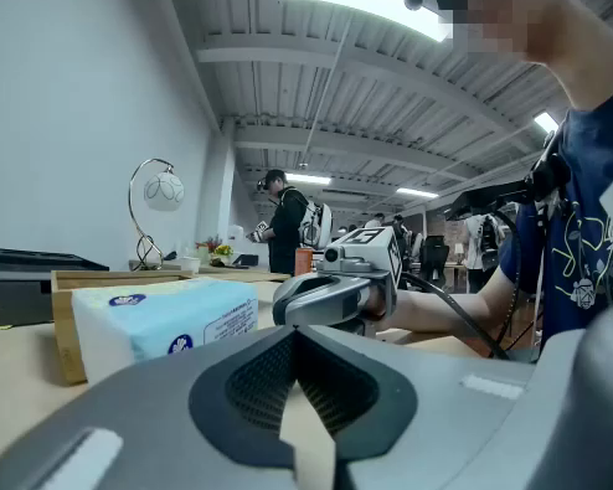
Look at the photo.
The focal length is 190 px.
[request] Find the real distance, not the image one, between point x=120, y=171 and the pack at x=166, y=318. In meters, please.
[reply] 1.54
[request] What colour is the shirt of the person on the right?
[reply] The shirt is dark blue.
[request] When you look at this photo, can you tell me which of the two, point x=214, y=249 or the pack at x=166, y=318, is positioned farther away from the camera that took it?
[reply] point x=214, y=249
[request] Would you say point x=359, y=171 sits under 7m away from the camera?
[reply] yes
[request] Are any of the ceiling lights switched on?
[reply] Yes, several are on.
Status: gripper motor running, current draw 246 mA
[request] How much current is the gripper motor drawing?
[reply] The gripper motor is drawing 246 mA.
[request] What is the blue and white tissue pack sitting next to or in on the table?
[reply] It is sitting in or against an open wooden box.
